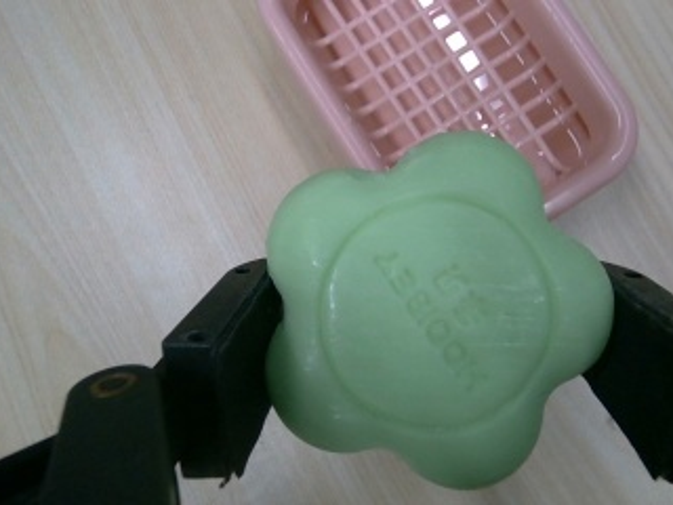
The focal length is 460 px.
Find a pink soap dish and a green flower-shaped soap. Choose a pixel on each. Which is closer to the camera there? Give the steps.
Pink soap dish: at (417, 68), depth: about 16.8 cm
Green flower-shaped soap: at (449, 299), depth: about 7.1 cm
Compare the depths: 7.1 < 16.8
Closer: green flower-shaped soap
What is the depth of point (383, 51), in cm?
16.9
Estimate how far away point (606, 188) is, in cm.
17.6
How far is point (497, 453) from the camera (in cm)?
7.2
